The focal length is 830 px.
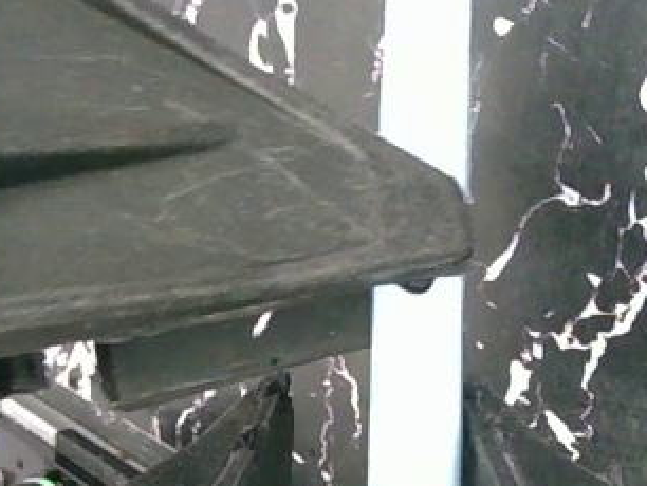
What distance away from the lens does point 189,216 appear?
113 mm

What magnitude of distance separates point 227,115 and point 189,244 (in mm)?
19

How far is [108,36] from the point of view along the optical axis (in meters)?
0.119

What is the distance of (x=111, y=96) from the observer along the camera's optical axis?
0.384 ft

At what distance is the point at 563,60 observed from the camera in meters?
0.242

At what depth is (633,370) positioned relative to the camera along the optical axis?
0.230 meters

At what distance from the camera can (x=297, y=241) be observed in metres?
0.112

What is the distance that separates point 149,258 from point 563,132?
0.166m

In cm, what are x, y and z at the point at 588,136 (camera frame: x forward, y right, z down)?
(23.7, 7.7, -3.1)

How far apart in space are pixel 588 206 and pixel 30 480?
1.121 feet

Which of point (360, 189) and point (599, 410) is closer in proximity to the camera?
point (360, 189)

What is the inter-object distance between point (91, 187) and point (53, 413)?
38.5 centimetres

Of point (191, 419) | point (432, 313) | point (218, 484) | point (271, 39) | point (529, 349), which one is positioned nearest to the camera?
point (218, 484)

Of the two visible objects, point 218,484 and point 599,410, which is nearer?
point 218,484

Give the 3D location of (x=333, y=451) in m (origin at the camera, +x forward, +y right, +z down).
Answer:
(0.314, 0.004, 0.080)

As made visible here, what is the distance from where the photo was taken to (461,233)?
0.374 feet

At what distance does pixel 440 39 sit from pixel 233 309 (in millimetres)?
52

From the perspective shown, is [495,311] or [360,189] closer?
[360,189]

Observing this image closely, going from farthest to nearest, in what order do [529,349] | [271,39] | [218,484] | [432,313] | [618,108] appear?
[271,39] > [529,349] > [618,108] > [432,313] > [218,484]

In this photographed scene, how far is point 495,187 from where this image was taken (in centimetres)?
26.0

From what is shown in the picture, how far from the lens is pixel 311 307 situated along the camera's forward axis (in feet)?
0.627

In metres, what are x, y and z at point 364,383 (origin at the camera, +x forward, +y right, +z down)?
(0.302, 0.015, 0.052)

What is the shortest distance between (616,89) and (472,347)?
0.303ft
